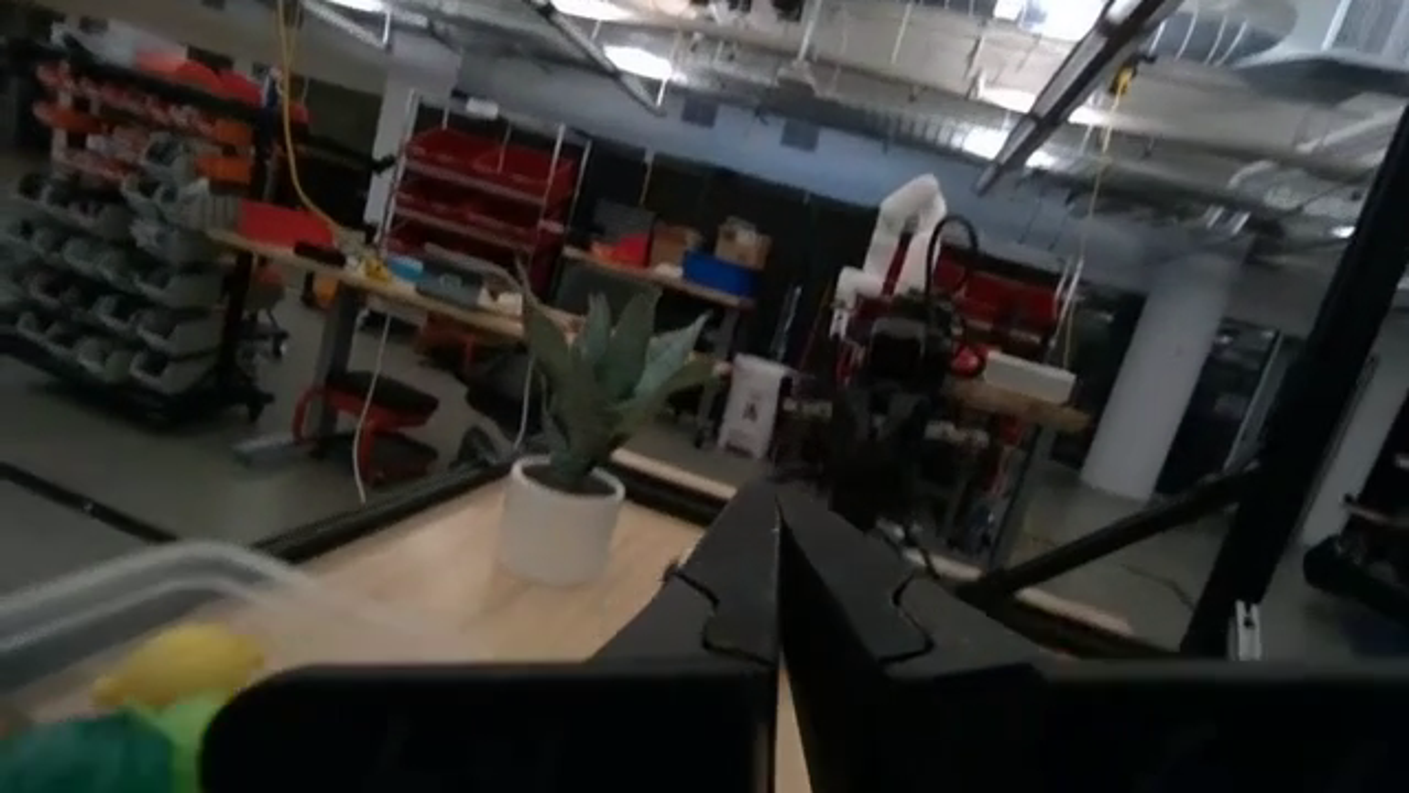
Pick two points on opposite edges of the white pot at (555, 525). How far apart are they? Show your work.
Physical span ≈ 8.9 cm
Opposite edges: (503, 511), (611, 535)
Apparent span = √((611 − 503)² + (535 − 511)²) = 111 px
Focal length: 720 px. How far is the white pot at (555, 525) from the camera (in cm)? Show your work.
Depth = focal length × physical span / apparent span = 720 × 8.9 / 111 = 57.7 cm
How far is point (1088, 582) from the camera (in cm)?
355.4
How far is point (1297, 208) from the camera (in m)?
4.545
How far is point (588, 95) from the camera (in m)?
5.257
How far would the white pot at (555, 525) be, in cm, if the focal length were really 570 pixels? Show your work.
Depth = focal length × physical span / apparent span = 570 × 8.9 / 111 = 45.7 cm
